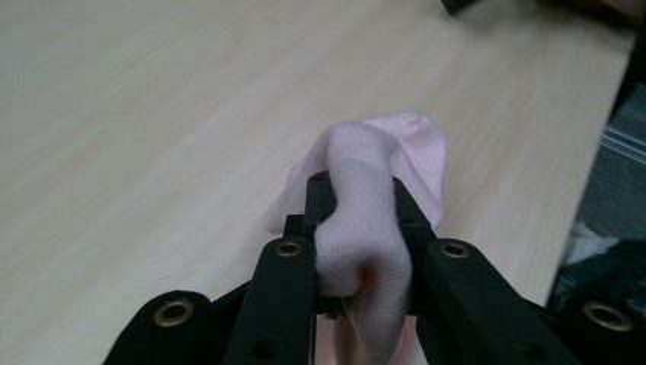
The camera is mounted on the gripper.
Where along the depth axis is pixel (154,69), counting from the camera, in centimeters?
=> 24.0 centimeters.
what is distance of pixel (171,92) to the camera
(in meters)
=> 0.227 meters.
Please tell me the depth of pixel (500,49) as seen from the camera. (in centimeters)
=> 26.0 centimeters.
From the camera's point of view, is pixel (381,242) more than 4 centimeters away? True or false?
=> True.
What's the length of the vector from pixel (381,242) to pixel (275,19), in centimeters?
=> 25.7 centimeters.
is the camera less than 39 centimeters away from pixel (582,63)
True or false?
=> True.
